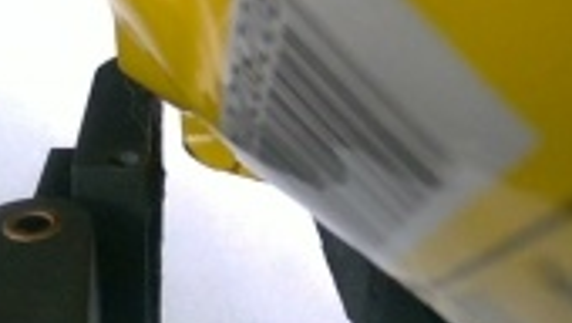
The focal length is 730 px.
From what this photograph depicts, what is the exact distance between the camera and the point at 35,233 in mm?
75

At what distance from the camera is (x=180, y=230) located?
259mm

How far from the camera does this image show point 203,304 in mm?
242

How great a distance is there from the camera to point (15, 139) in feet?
0.962

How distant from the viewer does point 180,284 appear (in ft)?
0.811

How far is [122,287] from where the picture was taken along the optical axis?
3.30 inches

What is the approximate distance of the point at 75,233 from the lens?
0.247 feet

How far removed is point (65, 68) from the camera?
12.37 inches

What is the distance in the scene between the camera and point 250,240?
10.01 inches
